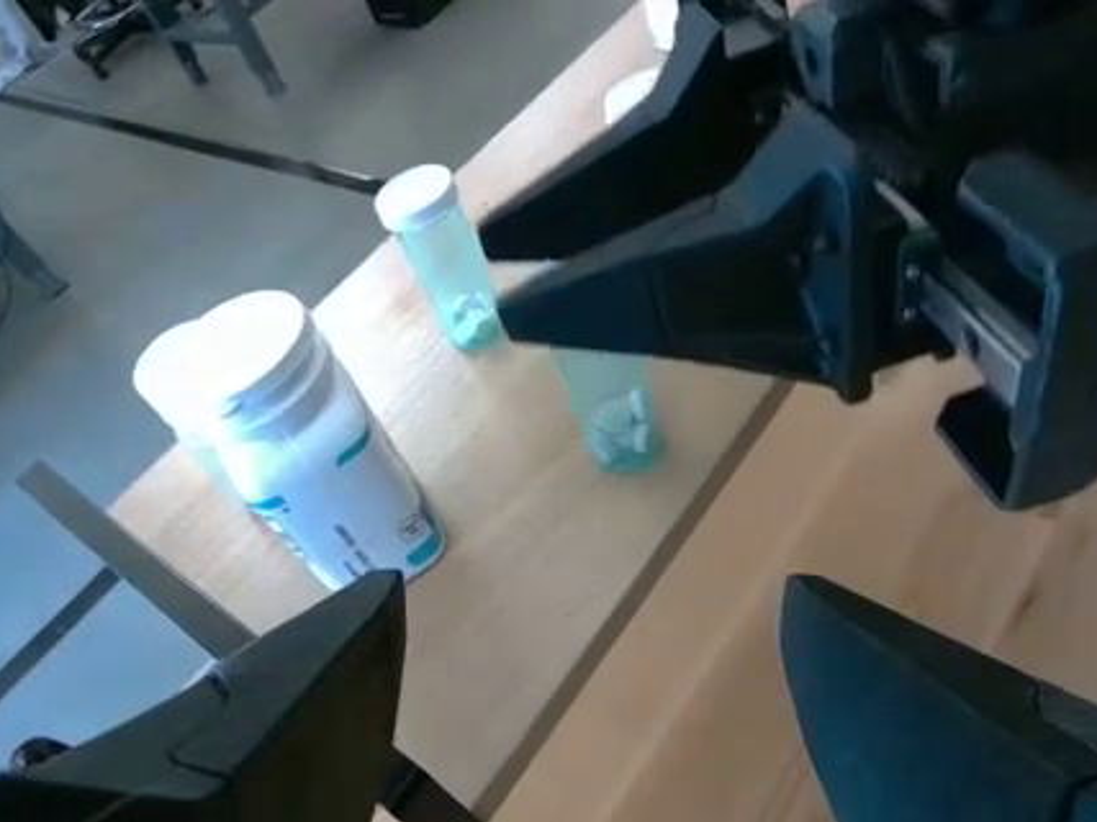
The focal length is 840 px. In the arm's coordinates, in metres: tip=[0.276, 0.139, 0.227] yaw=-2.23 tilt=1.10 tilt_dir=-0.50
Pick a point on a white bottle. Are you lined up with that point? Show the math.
White bottle: at (314, 466)
Going straight down, the gripper lands: below the image
Gap right in the image: about -0.077 m
Gap up in the image: about 0.075 m
Image right, in the arm's axes = (cos(yaw), sin(yaw)) = (cos(-2.23), sin(-2.23)) = (-0.612, -0.790)
Image up, in the arm's axes = (-sin(yaw), cos(yaw)) = (0.790, -0.612)
Move = gap right * image right + gap up * image up = -0.077 * (-0.612, -0.790) + 0.075 * (0.790, -0.612) = (0.106, 0.015) m
New position = tip + move = (0.276, 0.139) + (0.106, 0.015) = (0.382, 0.154) m
Distance to move = sqrt(0.106^2 + 0.015^2) = 0.107 m
Lined up (within 0.02 m)? 0.107 >= 0.02, so no
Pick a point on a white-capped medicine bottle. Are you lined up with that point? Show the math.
White-capped medicine bottle: at (417, 201)
Going straight down, the gripper lands: below the image
Gap right in the image: about -0.059 m
Gap up in the image: about 0.179 m
Image right, in the arm's axes = (cos(yaw), sin(yaw)) = (cos(-2.23), sin(-2.23)) = (-0.612, -0.790)
Image up, in the arm's axes = (-sin(yaw), cos(yaw)) = (0.790, -0.612)
Move = gap right * image right + gap up * image up = -0.059 * (-0.612, -0.790) + 0.179 * (0.790, -0.612) = (0.178, -0.063) m
New position = tip + move = (0.276, 0.139) + (0.178, -0.063) = (0.454, 0.076) m
Distance to move = sqrt(0.178^2 + (-0.063)^2) = 0.189 m
Lined up (within 0.02 m)? 0.189 >= 0.02, so no
